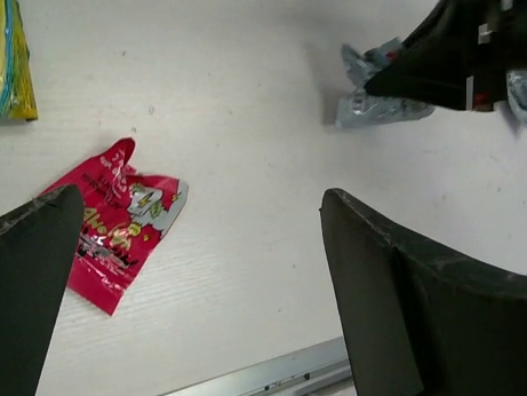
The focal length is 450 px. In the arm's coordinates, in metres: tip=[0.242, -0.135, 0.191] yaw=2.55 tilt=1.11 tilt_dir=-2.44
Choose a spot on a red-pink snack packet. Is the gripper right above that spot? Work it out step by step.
Red-pink snack packet: at (130, 207)
Going straight down, the gripper lands at: (81, 205)
Offset right in the image ~ 0.030 m
Offset up in the image ~ -0.002 m
Image right, in the arm's axes = (cos(yaw), sin(yaw)) = (cos(2.55), sin(2.55)) = (-0.830, 0.558)
Image up, in the arm's axes = (-sin(yaw), cos(yaw)) = (-0.558, -0.830)
Move = offset right * image right + offset up * image up = 0.030 * (-0.830, 0.558) + (-0.002) * (-0.558, -0.830) = (-0.024, 0.018) m
Goal = tip + move = (0.242, -0.135) + (-0.024, 0.018) = (0.218, -0.117) m
Length of the move = sqrt((-0.024)**2 + 0.018**2) = 0.030 m
Lined up (within 0.02 m)? 0.030 >= 0.02, so no
